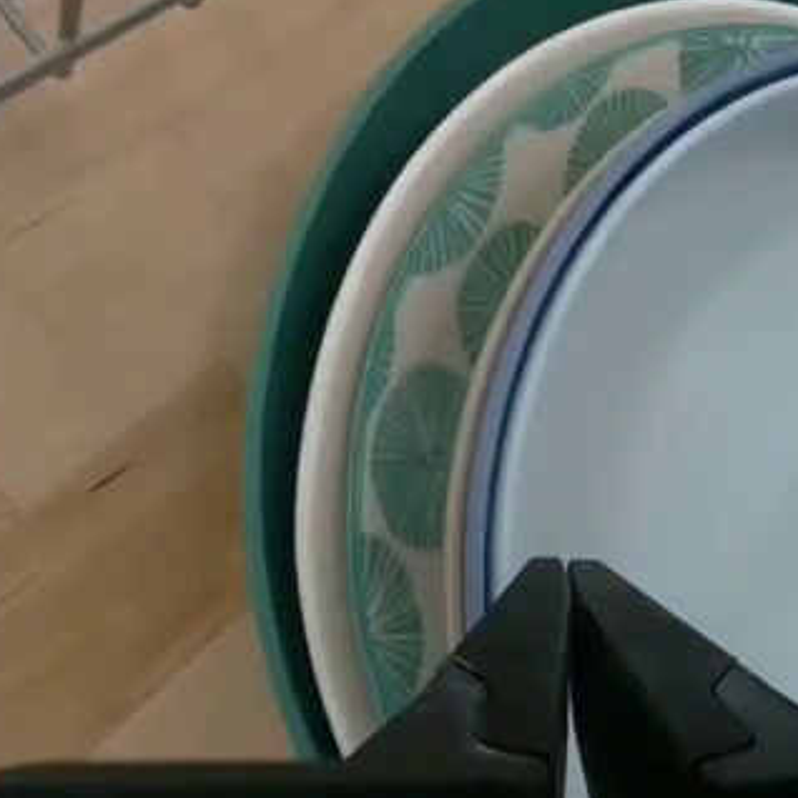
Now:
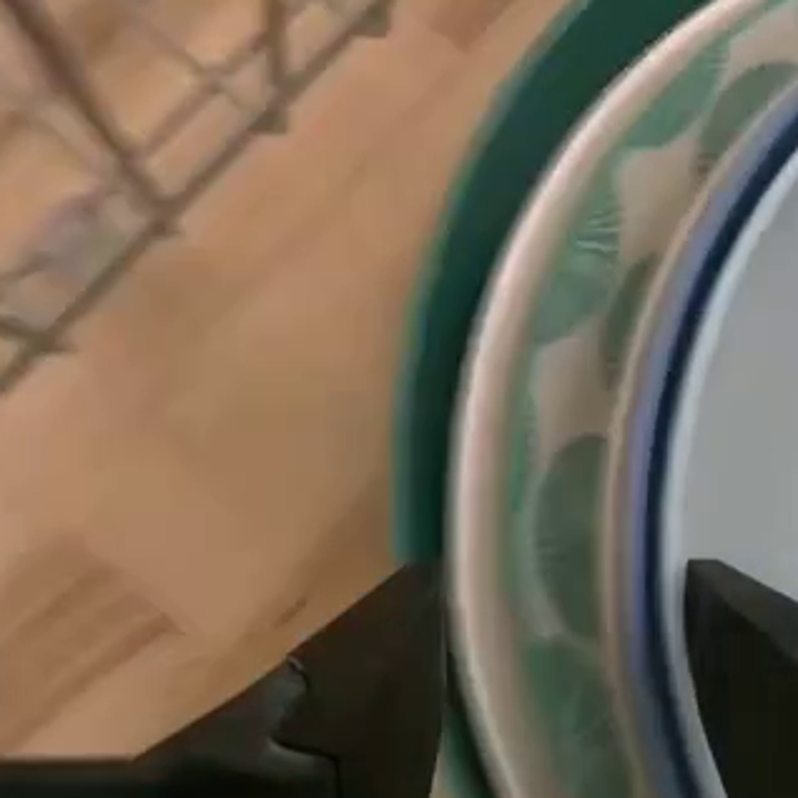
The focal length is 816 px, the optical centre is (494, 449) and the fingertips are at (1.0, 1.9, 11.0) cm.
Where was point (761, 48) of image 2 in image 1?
[638, 74]
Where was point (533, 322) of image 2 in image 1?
[410, 251]
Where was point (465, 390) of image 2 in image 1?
[338, 298]
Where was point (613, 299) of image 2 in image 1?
[478, 251]
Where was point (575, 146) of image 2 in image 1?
[473, 109]
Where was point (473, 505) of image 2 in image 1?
[331, 405]
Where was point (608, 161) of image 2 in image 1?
[500, 130]
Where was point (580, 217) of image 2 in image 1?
[467, 171]
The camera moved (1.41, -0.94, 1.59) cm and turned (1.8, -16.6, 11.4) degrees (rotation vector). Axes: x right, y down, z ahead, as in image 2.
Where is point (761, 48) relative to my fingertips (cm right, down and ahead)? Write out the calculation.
Same point in image 1: (638, 74)
Lens distortion: small
With the camera's turn undone = (638, 74) rotated by (-1.8, 16.6, -11.4) degrees = (812, 28)
Parallax in x = 812 - 761 = 51 px
Pixels from centre = 812 - 494 = 318 px
Depth = (focal length × move right - pixels from centre × move ahead) / parallax = (816 × 1.41 - 318 × 1.59) / 51 = (1150.56 - 505.62) / 51 = 644.94 / 51 = 12.6 cm
Right of the camera = (x - centre x) × depth / focal length = (761 - 494) × 12.6 / 816 = 4.1 cm
Down from the camera = (y - centre y) × depth / focal length = (48 - 449) × 12.6 / 816 = -6.2 cm
From the fingertips = (right, down, depth) - fingertips = (4.1, -6.2, 12.6) - (1.0, 1.9, 11.0) = (3.1, -8.1, 1.6) cm
Between the fingers? no
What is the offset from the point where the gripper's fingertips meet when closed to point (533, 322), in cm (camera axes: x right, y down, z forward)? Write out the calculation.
Same point in image 1: (410, 251)
Lens distortion: small
With the camera's turn undone = (410, 251) rotated by (-1.8, 16.6, -11.4) degrees = (611, 274)
Parallax in x = 611 - 533 = 78 px
Pixels from centre = 611 - 494 = 117 px
Depth = (focal length × move right - pixels from centre × move ahead) / parallax = (816 × 1.41 - 117 × 1.59) / 78 = (1150.56 - 186.03) / 78 = 964.53 / 78 = 12.4 cm
Right of the camera = (x - centre x) × depth / focal length = (533 - 494) × 12.4 / 816 = 0.6 cm
Down from the camera = (y - centre y) × depth / focal length = (322 - 449) × 12.4 / 816 = -1.9 cm
From the fingertips = (right, down, depth) - fingertips = (0.6, -1.9, 12.4) - (1.0, 1.9, 11.0) = (-0.4, -3.8, 1.4) cm
Between the fingers? no
